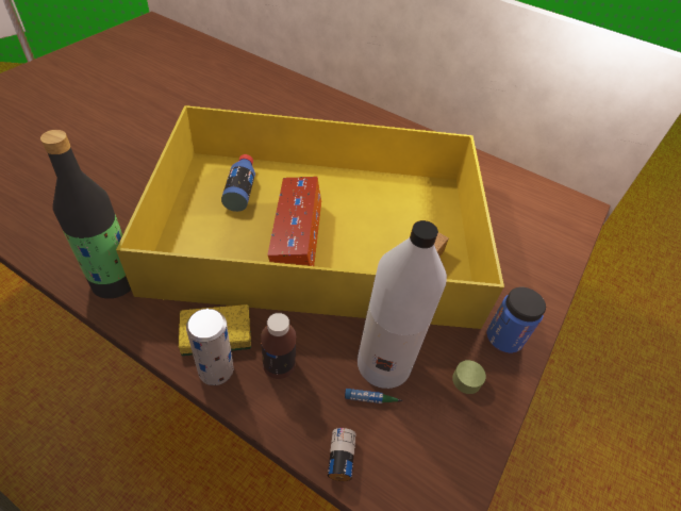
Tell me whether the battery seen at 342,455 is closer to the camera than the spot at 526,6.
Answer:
Yes
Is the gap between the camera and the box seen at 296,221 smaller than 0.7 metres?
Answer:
No
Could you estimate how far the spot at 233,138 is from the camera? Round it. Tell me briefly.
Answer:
About 1.07 metres from the camera.
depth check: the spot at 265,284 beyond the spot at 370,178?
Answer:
No
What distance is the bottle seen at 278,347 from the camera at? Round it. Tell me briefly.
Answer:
Somewhere near 0.70 metres.
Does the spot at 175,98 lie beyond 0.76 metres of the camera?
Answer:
Yes
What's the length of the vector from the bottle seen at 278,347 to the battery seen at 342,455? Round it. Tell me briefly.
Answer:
Just about 0.17 metres.
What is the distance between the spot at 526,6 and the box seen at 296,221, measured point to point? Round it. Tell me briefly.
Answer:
Somewhere around 0.62 metres.
